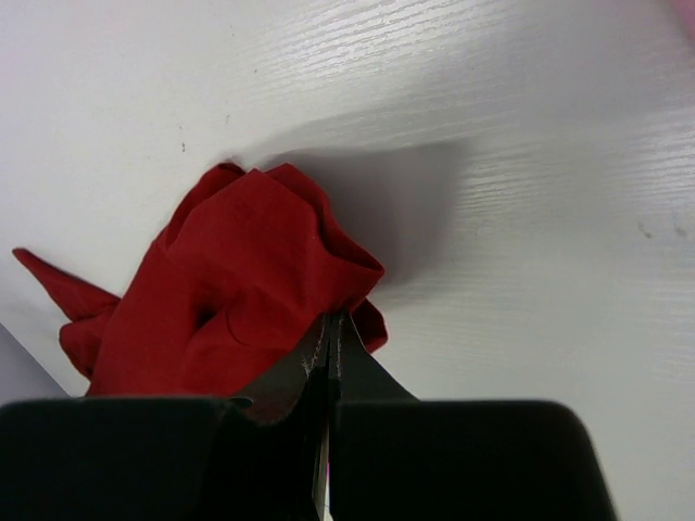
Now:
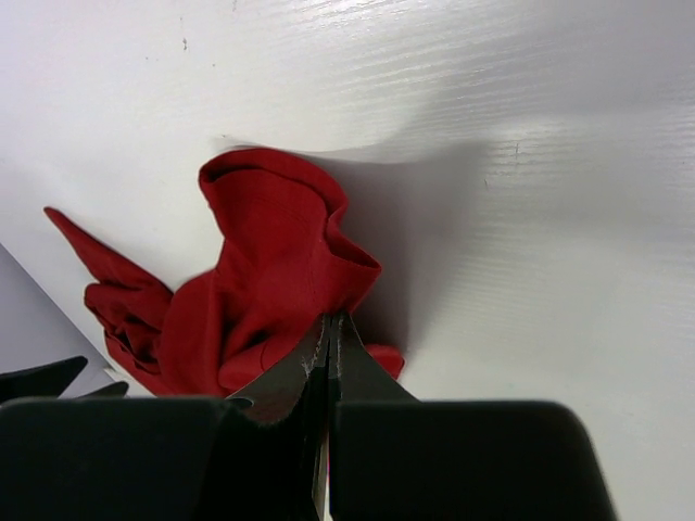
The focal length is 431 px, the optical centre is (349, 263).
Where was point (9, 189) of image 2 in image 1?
out of view
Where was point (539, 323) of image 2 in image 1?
[514, 379]
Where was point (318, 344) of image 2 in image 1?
on the gripper
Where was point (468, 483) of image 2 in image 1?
on the gripper
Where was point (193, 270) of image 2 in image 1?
hidden
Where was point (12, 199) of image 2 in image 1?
out of view
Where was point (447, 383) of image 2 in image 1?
hidden
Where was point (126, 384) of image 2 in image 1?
hidden
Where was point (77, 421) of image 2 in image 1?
on the gripper
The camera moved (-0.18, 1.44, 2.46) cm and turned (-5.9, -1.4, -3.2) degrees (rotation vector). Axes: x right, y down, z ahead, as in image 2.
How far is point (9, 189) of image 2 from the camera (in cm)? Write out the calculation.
Same point in image 1: out of view, so can't triangulate
Estimated depth ≈ 49.6 cm
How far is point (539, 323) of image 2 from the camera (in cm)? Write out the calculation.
Same point in image 1: (514, 379)
Lens distortion: small
Corrected for the turn = (514, 379) rotated by (5.9, 1.4, 3.2) degrees = (517, 343)
Parallax in x = 517 − 539 = -22 px
Pixels from centre = 517 − 349 = 168 px
Depth = (focal length × move right − pixels from centre × move ahead) / parallax = (431 × (-0.18) − 168 × 2.46) / (-22) = (-77.58 − 413.28) / (-22) = -490.86 / (-22) = 22.3 cm
